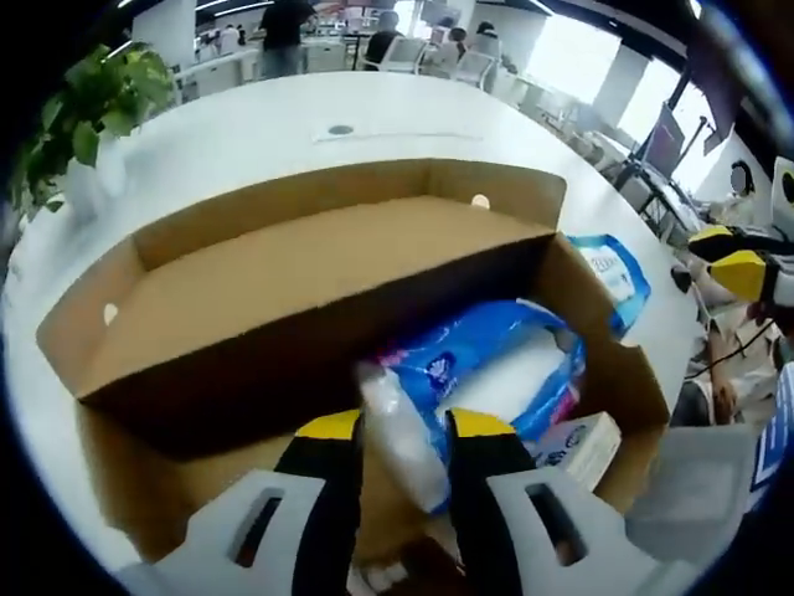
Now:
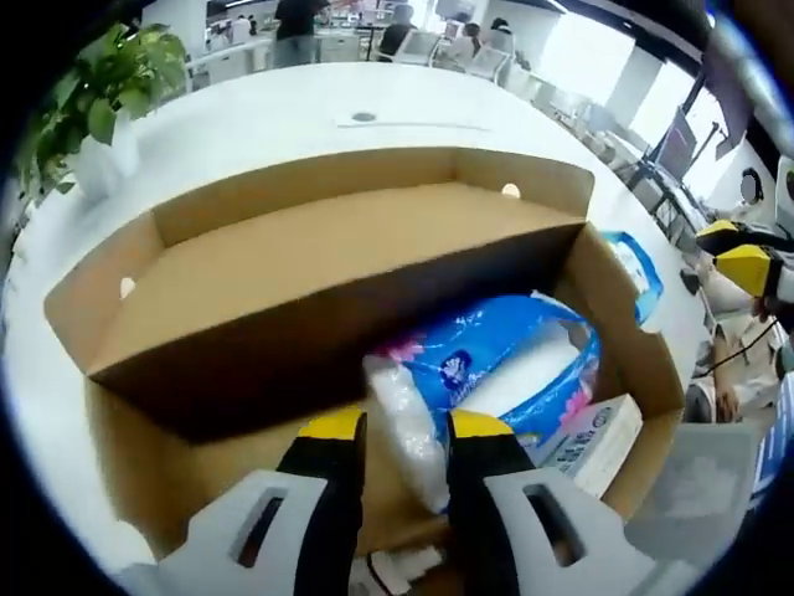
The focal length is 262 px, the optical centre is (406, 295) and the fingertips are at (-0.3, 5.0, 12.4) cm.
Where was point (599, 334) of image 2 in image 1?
[584, 340]
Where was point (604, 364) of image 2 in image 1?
[589, 370]
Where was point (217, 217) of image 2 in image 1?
[198, 239]
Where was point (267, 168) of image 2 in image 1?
[245, 188]
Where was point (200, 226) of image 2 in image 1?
[181, 248]
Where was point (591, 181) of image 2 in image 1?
[562, 189]
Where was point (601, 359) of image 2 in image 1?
[586, 364]
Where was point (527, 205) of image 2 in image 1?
[497, 216]
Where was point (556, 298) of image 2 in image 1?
[540, 304]
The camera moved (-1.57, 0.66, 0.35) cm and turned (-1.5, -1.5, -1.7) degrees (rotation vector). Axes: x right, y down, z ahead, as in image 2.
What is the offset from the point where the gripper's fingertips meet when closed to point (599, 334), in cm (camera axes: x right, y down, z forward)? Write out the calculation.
Same point in image 1: (584, 340)
Lens distortion: too large to triangulate
Depth by eye ≈ 15.0 cm
Right of the camera ≈ 13.9 cm
Down from the camera ≈ 2.8 cm
Offset = (right, down, depth) - fingertips = (13.9, 2.8, 15.0) - (-0.3, 5.0, 12.4) = (14.2, -2.2, 2.6) cm
Would closing now pinch that exact spot? no
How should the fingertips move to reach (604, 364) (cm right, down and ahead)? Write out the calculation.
Same point in image 1: (589, 370)
Lens distortion: too large to triangulate
Depth by eye ≈ 14.7 cm
Right of the camera ≈ 14.5 cm
Down from the camera ≈ 5.0 cm
Offset = (right, down, depth) - fingertips = (14.5, 5.0, 14.7) - (-0.3, 5.0, 12.4) = (14.8, 0.0, 2.3) cm
Would closing now pinch that exact spot? no
